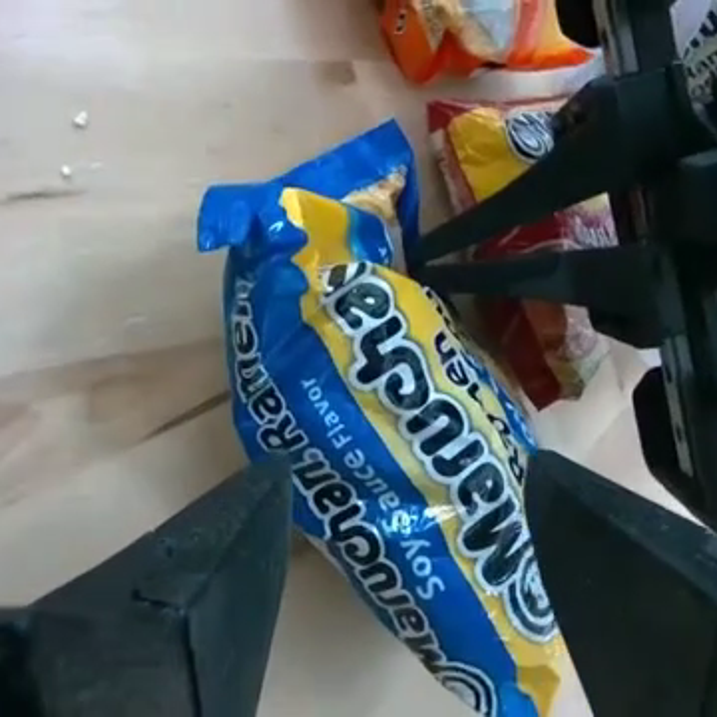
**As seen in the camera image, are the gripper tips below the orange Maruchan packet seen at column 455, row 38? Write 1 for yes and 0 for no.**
1

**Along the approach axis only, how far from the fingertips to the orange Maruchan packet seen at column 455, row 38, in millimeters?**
153 mm

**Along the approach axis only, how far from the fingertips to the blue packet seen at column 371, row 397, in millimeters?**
23 mm

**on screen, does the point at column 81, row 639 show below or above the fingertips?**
below

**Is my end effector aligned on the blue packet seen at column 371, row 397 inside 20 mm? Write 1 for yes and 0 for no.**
1

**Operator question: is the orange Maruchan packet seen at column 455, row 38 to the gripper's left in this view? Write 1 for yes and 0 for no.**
0

